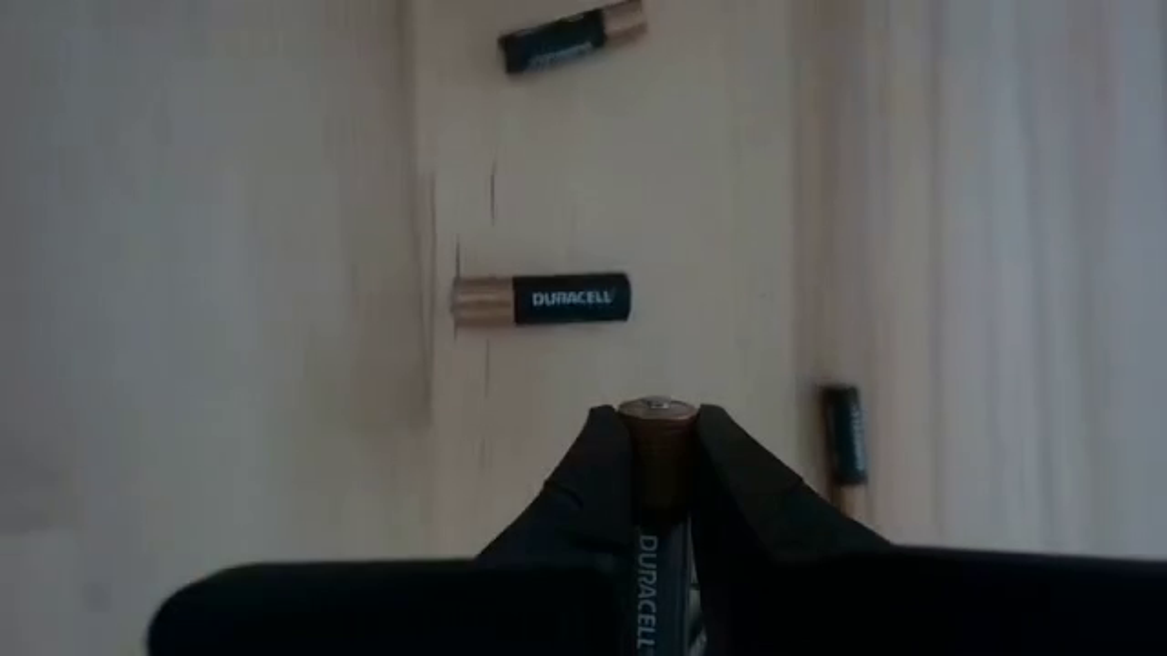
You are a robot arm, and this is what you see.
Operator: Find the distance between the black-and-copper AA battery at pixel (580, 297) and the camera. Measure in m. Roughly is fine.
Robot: That's 0.16 metres.
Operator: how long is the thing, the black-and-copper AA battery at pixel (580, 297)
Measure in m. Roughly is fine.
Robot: Roughly 0.05 metres.
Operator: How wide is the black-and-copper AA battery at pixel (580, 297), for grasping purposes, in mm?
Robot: Something like 13 millimetres.
